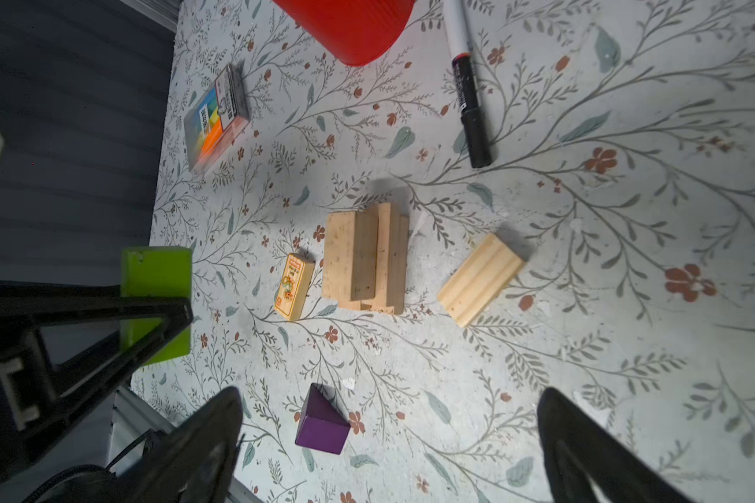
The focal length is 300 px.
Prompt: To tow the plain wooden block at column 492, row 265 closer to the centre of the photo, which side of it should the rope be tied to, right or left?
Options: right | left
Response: left

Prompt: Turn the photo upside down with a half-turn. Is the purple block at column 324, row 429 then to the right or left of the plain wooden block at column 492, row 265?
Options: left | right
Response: right

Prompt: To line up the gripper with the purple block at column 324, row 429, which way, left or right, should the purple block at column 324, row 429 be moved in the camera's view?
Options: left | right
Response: right

